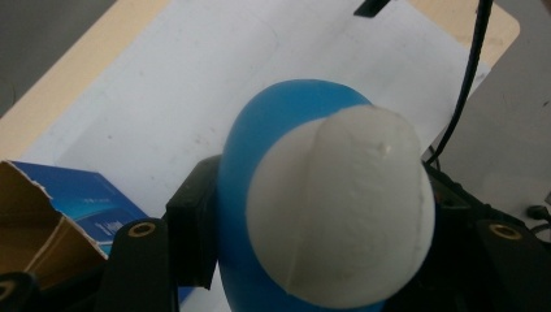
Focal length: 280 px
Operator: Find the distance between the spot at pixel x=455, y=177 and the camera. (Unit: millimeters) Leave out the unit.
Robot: 1106
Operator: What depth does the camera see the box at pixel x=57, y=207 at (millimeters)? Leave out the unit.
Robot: 298
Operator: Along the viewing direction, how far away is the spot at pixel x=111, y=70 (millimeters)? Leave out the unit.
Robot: 484
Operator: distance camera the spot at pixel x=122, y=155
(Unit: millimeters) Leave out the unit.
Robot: 469
